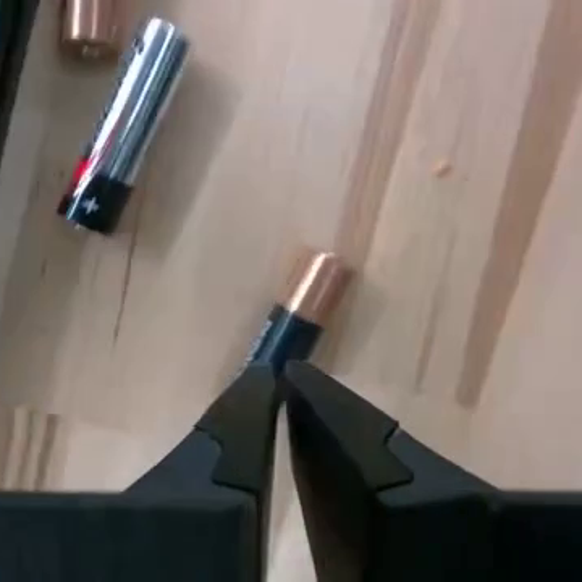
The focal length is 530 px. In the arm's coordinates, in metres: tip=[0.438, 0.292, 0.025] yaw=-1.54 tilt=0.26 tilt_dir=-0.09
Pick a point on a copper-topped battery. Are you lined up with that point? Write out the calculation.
Copper-topped battery: at (303, 309)
Where the gripper would land: (273, 358)
Offset right in the picture: about 0.007 m
Offset up in the picture: about 0.013 m
Picture right, in the arm's axes = (cos(yaw), sin(yaw)) = (cos(-1.54), sin(-1.54)) = (0.031, -1.000)
Picture up, in the arm's axes = (-sin(yaw), cos(yaw)) = (1.000, 0.031)
Move = offset right * picture right + offset up * picture up = 0.007 * (0.031, -1.000) + 0.013 * (1.000, 0.031) = (0.013, -0.007) m
Target = tip + move = (0.438, 0.292) + (0.013, -0.007) = (0.451, 0.285) m
Length of the move = sqrt(0.013^2 + (-0.007)^2) = 0.015 m
Lined up (within 0.02 m)? 0.015 < 0.02, so yes
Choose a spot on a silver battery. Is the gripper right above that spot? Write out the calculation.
Silver battery: at (122, 120)
Where the gripper would land: (273, 358)
Offset right in the picture: about -0.035 m
Offset up in the picture: about 0.056 m
Picture right, in the arm's axes = (cos(yaw), sin(yaw)) = (cos(-1.54), sin(-1.54)) = (0.031, -1.000)
Picture up, in the arm's axes = (-sin(yaw), cos(yaw)) = (1.000, 0.031)
Move = offset right * picture right + offset up * picture up = -0.035 * (0.031, -1.000) + 0.056 * (1.000, 0.031) = (0.055, 0.037) m
Target = tip + move = (0.438, 0.292) + (0.055, 0.037) = (0.493, 0.329) m
Length of the move = sqrt(0.055^2 + 0.037^2) = 0.066 m
Lined up (within 0.02 m)? 0.066 >= 0.02, so no
